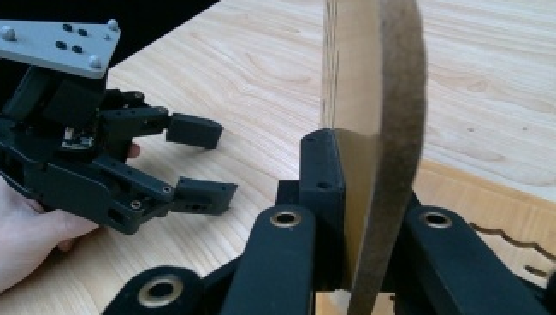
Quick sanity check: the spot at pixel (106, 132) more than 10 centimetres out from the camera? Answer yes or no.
yes
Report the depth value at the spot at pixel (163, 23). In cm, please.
88.7 centimetres, roughly.
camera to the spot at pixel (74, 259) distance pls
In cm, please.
Around 27.3 centimetres.
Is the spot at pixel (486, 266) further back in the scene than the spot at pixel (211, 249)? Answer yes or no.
no
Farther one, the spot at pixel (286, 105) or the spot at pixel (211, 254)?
That's the spot at pixel (286, 105).
